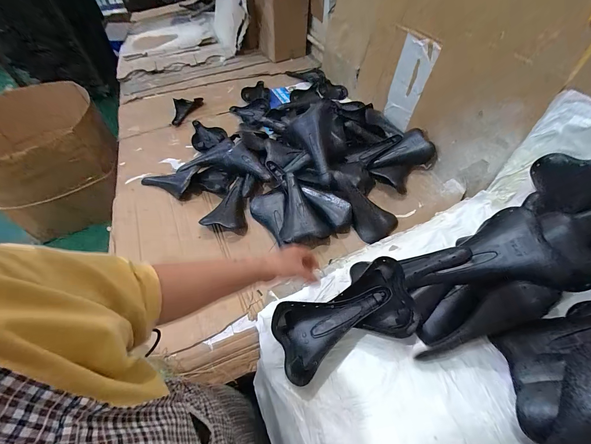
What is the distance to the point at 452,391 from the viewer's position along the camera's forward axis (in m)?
0.480

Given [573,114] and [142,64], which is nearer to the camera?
[573,114]

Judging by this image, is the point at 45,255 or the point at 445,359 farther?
the point at 445,359

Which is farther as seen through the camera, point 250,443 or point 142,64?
point 142,64

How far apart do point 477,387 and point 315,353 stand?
0.300m

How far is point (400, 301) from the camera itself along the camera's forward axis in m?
0.528

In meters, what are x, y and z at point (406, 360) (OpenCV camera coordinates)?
(0.219, 0.274, 0.514)

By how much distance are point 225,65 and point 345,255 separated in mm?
1497

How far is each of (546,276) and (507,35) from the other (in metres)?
0.698

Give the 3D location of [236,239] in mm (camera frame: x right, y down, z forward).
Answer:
(-188, 55, 837)

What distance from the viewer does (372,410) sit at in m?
0.469

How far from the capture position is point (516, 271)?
0.453 metres

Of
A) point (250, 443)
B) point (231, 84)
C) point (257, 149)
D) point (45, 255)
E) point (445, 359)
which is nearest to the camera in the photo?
point (45, 255)

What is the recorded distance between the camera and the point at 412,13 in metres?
1.092

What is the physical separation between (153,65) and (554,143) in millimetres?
1899

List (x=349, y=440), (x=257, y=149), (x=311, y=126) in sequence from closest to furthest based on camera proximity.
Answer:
(x=349, y=440) → (x=311, y=126) → (x=257, y=149)

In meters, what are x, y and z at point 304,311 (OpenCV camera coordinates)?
(0.019, 0.190, 0.554)

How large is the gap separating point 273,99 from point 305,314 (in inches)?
47.52

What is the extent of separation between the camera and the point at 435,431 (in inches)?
17.53

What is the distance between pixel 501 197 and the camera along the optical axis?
711 mm

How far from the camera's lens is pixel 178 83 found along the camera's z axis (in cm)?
151.8

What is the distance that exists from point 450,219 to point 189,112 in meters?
1.284

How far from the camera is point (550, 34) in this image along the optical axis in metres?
0.632
